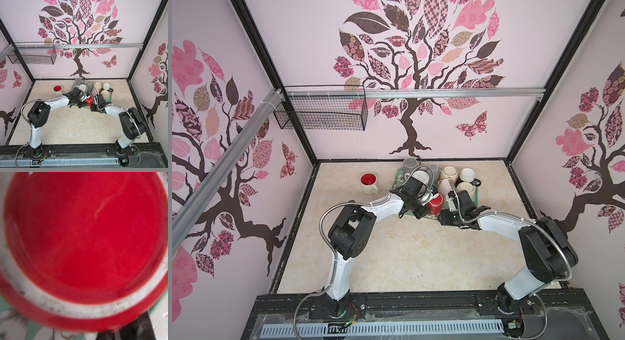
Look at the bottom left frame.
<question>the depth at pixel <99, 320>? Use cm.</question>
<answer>6.8</answer>
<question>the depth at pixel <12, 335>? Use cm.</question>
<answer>15.5</answer>
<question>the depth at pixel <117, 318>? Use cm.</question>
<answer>6.8</answer>
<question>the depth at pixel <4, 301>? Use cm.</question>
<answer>15.8</answer>
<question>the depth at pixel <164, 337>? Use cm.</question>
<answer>13.8</answer>
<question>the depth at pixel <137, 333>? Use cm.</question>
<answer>7.4</answer>
